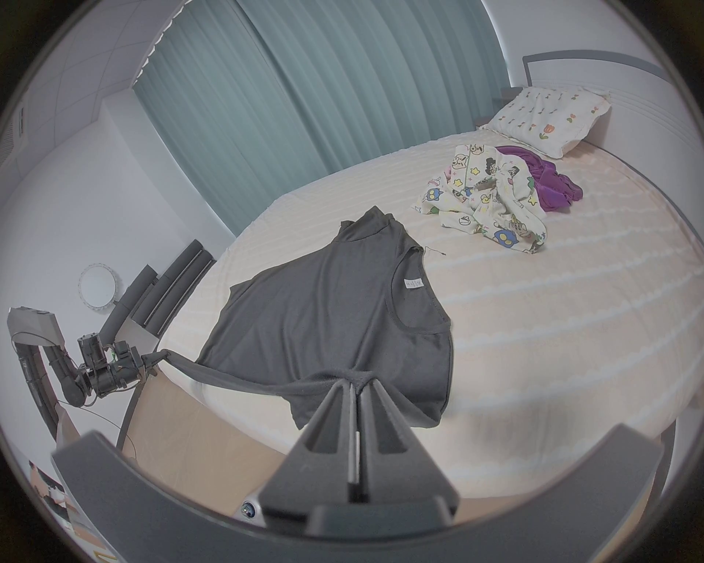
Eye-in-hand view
In this picture, how far from the camera is point x=461, y=302? Measure in centimetres. Answer: approximately 26.1 centimeters
From the camera's point of view, is point x=233, y=334 more than 65 centimeters away? Answer: no
Which is closest to the camera between point x=296, y=433 and point x=241, y=270? Answer: point x=296, y=433
How long would a straight line from point x=241, y=270 to point x=472, y=245 be? Measure in centimetres. Answer: approximately 79.4 centimeters
How far from the camera would you say point x=215, y=195 is? Measure in centimetres. Answer: approximately 194.4 centimeters
Let me know the depth of point x=443, y=122. Measure in centimetres. Answer: approximately 107.7 centimeters
